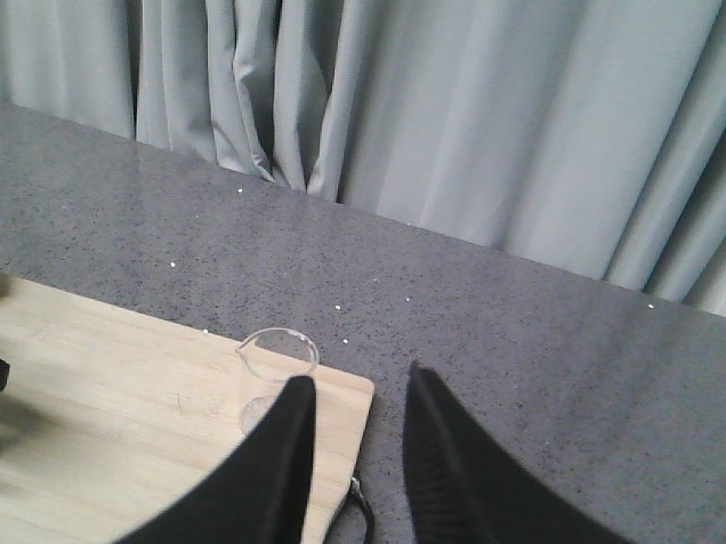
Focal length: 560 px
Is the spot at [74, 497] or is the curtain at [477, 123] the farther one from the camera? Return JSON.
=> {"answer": "curtain at [477, 123]"}
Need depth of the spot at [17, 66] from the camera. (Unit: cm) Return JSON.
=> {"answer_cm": 75.9}
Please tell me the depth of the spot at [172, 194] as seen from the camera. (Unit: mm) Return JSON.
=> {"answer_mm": 652}
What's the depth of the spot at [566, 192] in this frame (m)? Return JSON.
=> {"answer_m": 0.645}
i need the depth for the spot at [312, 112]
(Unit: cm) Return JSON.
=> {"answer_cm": 67.0}
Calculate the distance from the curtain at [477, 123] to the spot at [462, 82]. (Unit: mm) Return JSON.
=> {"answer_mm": 48}
